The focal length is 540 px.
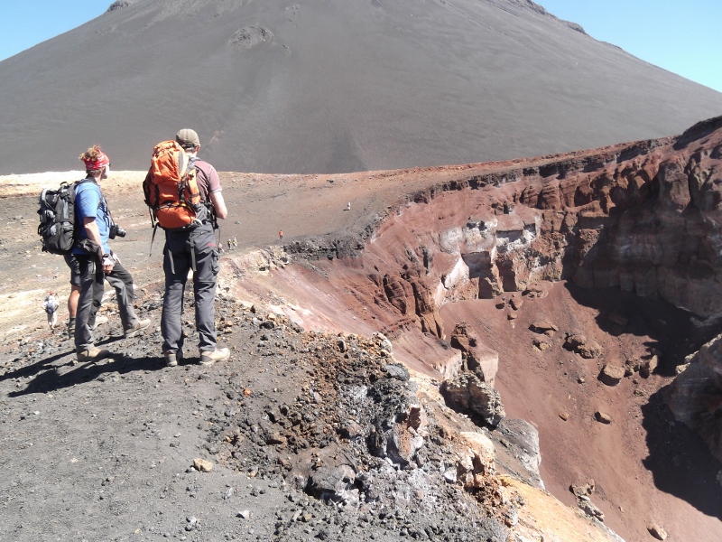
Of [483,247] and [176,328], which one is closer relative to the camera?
[176,328]

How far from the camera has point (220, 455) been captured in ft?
12.2

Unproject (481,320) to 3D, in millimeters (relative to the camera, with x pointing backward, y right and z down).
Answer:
(-16078, 3620, 1478)

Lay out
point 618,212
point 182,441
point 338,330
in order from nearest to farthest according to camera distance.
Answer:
point 182,441 → point 338,330 → point 618,212

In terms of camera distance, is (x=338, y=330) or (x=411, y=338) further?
(x=411, y=338)

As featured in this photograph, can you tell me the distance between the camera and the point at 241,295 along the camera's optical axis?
25.3 feet

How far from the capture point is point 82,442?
11.9 feet

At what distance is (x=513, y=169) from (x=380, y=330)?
28.9ft

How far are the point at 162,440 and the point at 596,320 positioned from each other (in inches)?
624

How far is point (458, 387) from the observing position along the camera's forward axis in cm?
902

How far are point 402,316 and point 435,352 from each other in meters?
1.14

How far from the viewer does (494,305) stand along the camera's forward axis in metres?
16.6

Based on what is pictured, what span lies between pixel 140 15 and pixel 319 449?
218ft

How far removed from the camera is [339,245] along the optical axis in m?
12.3

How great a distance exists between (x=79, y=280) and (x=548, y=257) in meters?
15.4

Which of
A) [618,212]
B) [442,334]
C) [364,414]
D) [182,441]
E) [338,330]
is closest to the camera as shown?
[182,441]

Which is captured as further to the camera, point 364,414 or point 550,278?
point 550,278

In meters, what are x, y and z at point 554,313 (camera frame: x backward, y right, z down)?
(-16.91, 6.12, 1.33)

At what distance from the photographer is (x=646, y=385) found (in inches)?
591

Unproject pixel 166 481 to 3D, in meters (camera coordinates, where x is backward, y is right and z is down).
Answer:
(-3.33, -1.21, 1.31)

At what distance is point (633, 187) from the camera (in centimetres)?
1675

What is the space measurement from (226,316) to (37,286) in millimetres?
6744

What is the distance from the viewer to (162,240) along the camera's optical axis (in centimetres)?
1333
